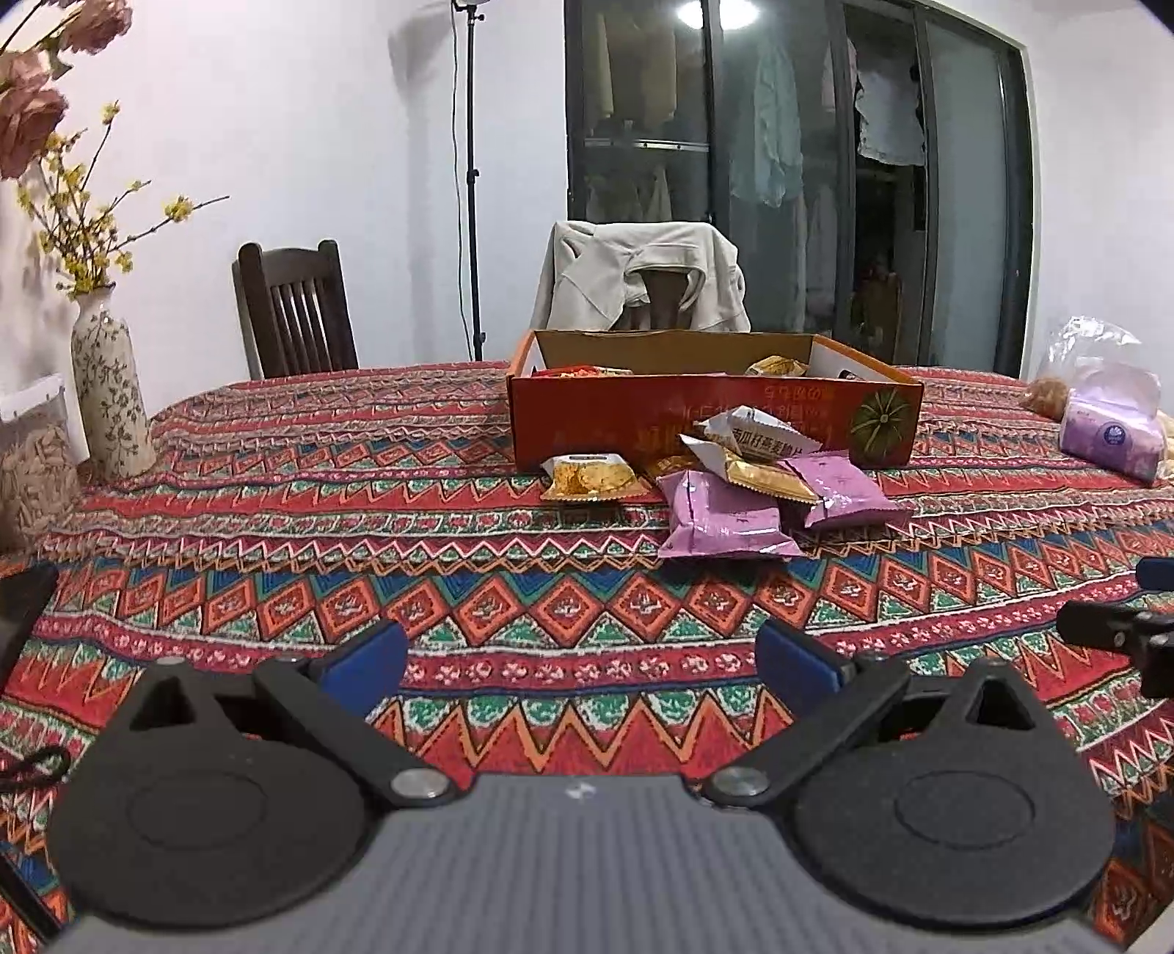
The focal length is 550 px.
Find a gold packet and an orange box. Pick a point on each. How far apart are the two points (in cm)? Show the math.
Gold packet: at (577, 475), depth: about 35.6 cm
Orange box: at (853, 402), depth: about 37.6 cm
Offset in the image plane: about 21.6 cm
Depth offset = 37.6 - 35.6 = 2.0 cm
Total distance = sqrt(offset in the image plane^2 + depth offset^2) = sqrt(21.6^2 + 2.0^2) = 21.7 cm
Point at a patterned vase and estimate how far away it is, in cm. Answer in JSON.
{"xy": [116, 422], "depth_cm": 37.8}
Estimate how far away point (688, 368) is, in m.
0.583
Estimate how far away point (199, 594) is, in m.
0.250
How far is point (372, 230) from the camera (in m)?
1.426
